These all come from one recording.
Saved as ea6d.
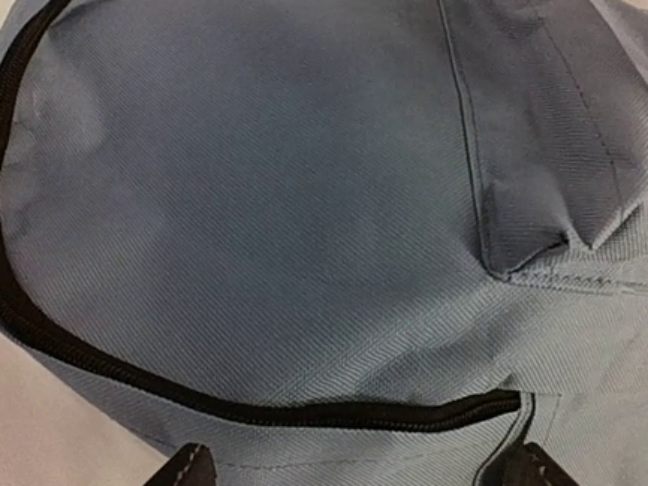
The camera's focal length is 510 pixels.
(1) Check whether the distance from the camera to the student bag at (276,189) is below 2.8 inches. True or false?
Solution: False
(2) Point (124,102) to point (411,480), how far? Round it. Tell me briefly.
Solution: Straight line: 6 inches.
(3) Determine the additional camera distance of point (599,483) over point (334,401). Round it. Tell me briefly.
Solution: About 1 inch.
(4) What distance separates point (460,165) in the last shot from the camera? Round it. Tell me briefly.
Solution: 6 inches or so.
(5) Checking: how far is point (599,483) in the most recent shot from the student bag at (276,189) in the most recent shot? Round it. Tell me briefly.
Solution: About 6 inches apart.
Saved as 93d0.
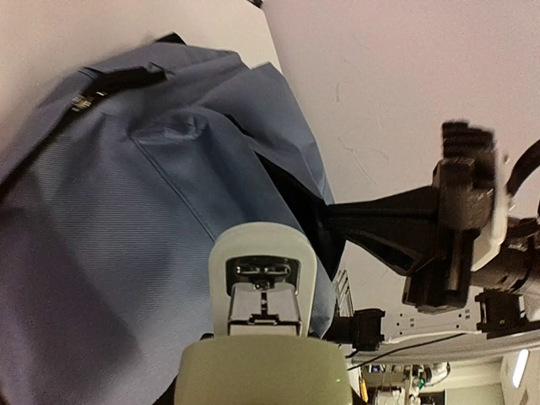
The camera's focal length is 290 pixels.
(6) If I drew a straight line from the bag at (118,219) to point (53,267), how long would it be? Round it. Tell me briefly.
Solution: Somewhere around 2 inches.
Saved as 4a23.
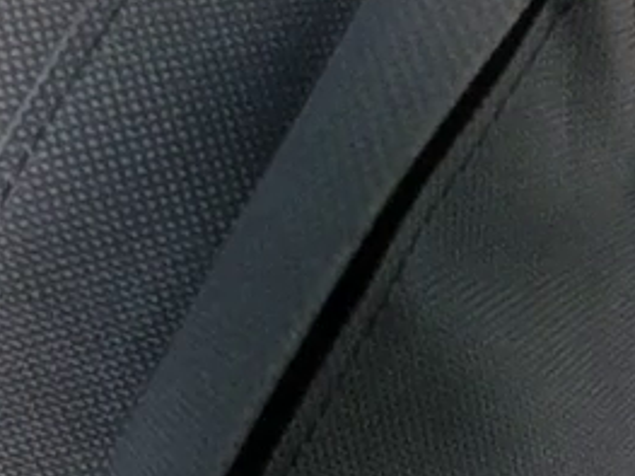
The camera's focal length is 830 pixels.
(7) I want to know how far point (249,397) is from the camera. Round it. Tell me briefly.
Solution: Roughly 3 inches.
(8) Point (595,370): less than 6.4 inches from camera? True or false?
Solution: True
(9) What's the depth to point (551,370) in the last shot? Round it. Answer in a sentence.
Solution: I'd estimate 4 inches.
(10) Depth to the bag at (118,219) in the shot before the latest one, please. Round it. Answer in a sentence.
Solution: I'd say 6 inches.
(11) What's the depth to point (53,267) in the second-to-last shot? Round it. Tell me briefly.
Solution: 5 inches or so.
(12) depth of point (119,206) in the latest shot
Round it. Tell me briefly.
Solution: 3 inches or so.
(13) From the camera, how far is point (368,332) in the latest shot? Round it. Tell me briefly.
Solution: About 4 inches from the camera.
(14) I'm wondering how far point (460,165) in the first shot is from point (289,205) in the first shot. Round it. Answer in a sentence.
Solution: They're about 2 inches apart.
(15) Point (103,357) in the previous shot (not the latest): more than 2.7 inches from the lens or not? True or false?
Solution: True
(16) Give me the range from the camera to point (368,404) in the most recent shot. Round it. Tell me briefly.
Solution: 4 inches.
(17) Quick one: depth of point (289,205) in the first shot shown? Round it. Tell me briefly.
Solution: Close to 6 inches.
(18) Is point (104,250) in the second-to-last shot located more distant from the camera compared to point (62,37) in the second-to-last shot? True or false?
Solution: False
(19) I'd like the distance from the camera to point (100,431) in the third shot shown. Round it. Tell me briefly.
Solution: About 3 inches from the camera.
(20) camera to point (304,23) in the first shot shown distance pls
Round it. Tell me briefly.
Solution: About 7 inches from the camera.
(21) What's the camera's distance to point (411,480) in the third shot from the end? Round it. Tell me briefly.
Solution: 6 inches from the camera.
